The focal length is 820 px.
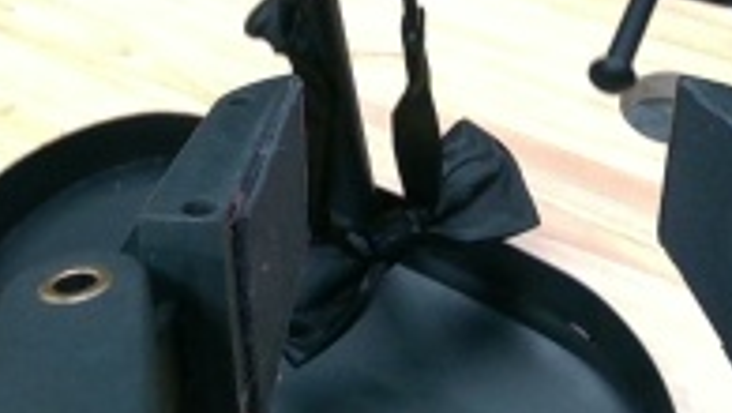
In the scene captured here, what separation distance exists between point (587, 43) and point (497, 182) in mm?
161

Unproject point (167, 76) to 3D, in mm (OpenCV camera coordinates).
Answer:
(-105, -69, 435)

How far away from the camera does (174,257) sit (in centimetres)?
7.4

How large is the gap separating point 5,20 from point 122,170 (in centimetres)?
16.8

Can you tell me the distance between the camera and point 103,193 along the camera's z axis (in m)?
0.38

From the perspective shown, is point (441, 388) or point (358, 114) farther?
point (441, 388)

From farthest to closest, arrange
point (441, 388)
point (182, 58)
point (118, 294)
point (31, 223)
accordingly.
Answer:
point (182, 58)
point (31, 223)
point (441, 388)
point (118, 294)

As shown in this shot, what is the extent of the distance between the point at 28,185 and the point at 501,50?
0.23m

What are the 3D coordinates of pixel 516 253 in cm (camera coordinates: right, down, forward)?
(5.5, 1.7, 29.6)

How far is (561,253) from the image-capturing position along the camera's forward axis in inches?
13.03

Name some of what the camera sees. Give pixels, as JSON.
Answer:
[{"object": "bow tie", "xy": [429, 200]}, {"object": "small round metal disc", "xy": [651, 99]}]

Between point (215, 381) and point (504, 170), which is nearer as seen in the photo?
point (215, 381)

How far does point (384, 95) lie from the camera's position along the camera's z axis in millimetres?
407

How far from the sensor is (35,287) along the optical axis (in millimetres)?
70

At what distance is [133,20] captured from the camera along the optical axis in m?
0.47

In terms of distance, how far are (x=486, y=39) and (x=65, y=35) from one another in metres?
0.24

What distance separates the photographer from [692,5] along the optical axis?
1.370 feet

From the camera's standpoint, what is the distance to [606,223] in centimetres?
33.8
